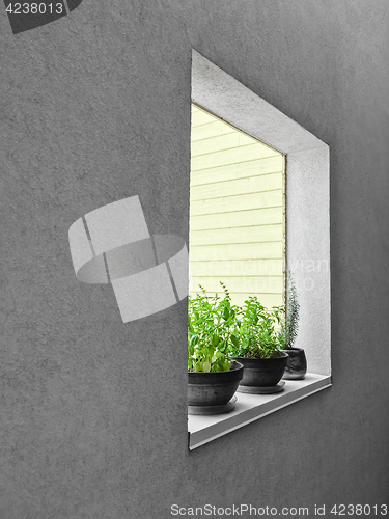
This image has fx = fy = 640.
[INFO] closer to viewer the white window frame vs the dark plant pot at pixel (262, 370): The dark plant pot
[INFO] measured depth of the potted plant at pixel (211, 354): 2.5 m
[INFO] longest extent of the potted plant at pixel (211, 354): 0.5 m
[INFO] the white window frame span: 1.5 m
[INFO] dist the dark plant pot at pixel (262, 370) to the white painted ledge at pixel (252, 409): 0.3 m
